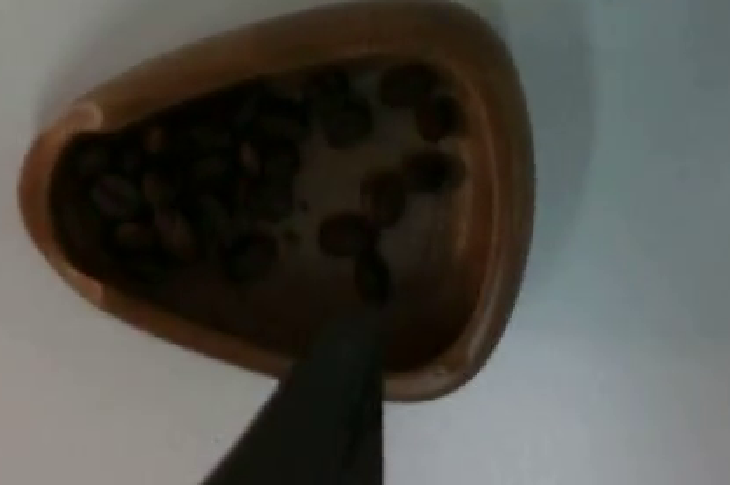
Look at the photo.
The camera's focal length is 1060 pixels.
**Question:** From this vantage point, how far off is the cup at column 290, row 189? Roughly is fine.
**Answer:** ~21 centimetres

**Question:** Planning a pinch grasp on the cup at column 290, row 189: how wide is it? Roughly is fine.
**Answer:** ~9 centimetres

